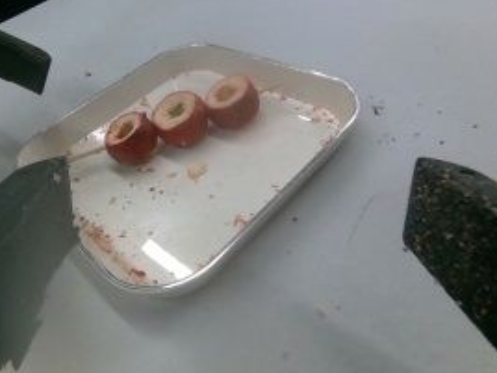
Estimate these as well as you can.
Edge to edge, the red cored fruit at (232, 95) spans 2.8cm.
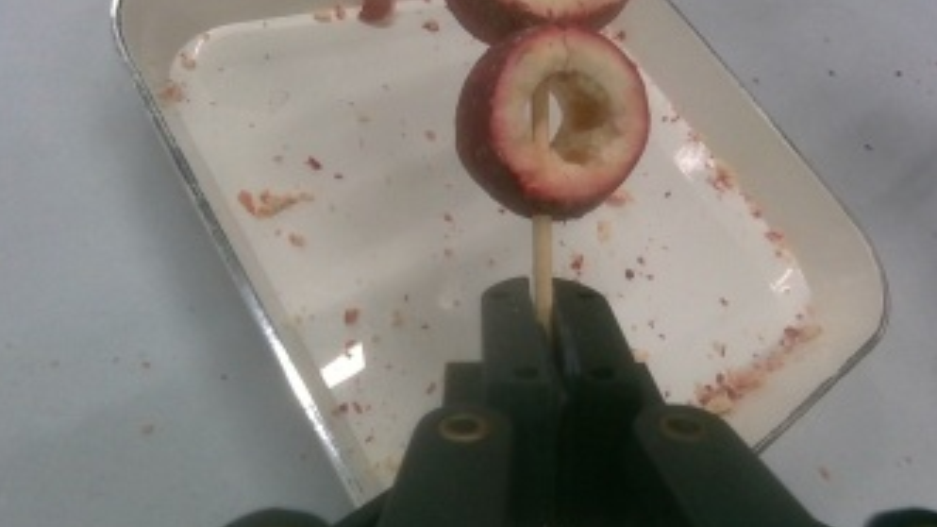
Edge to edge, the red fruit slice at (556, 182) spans 2.5cm.
